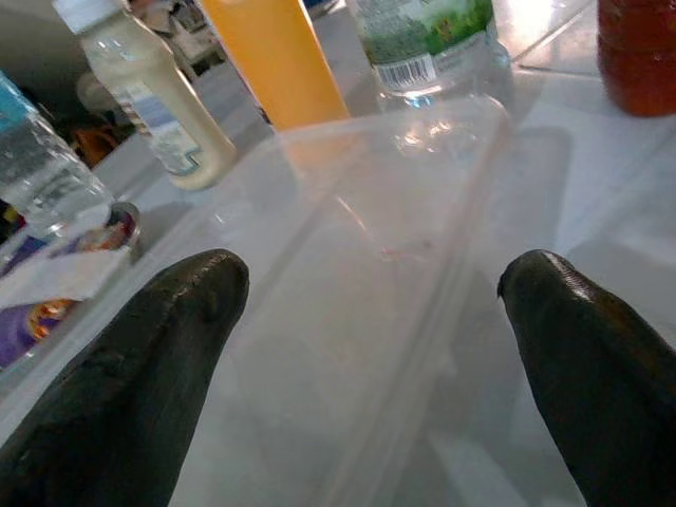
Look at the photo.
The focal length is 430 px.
How far are the green label at (x=428, y=43) and the dark amber bottle at (x=636, y=54) from each other?
7.3 centimeters.
Estimate the camera's range to the orange squeeze bottle at (x=276, y=58).
22.3 centimeters.
Where along the depth axis is the pale table at (x=549, y=226), counting from the camera?
13.9 centimeters.
farther from camera: the small pale bottle at (x=148, y=100) or the dark amber bottle at (x=636, y=54)?
The small pale bottle.
Which one is closer to the lens, the green label at (x=428, y=43) or the taped bowl at (x=63, y=280), in this image?
The green label.
does pixel (x=634, y=337) exceed 9 centimeters in distance from the camera
Return a boolean.
False
For this image, determine the depth of pixel (x=383, y=89).
19.7 centimeters.
Looking at this photo, what's the depth of pixel (x=634, y=104)?
16.2 centimeters.
